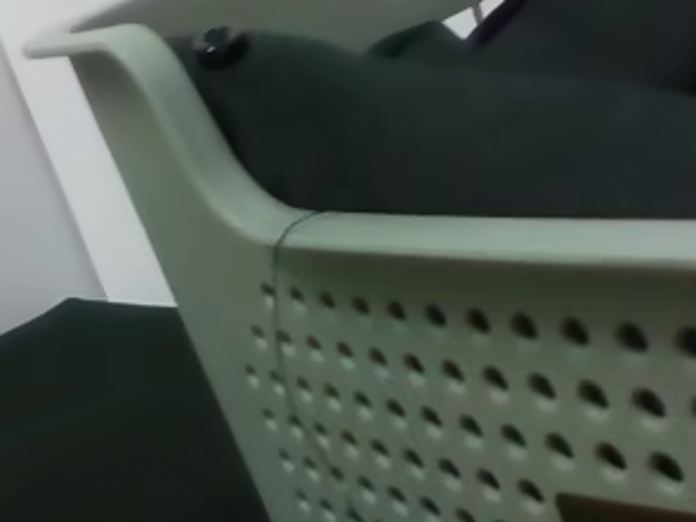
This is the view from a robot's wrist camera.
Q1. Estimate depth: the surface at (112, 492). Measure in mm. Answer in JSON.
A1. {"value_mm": 608}

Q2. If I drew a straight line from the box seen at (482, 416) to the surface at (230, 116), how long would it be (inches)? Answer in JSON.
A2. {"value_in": 3}

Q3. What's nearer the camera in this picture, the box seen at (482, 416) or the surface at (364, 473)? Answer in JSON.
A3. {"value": "box seen at (482, 416)"}

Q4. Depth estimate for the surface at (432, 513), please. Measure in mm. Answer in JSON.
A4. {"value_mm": 267}

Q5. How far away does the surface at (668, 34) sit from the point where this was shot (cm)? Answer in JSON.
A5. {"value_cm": 26}

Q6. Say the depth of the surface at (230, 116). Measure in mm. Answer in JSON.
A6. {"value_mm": 263}

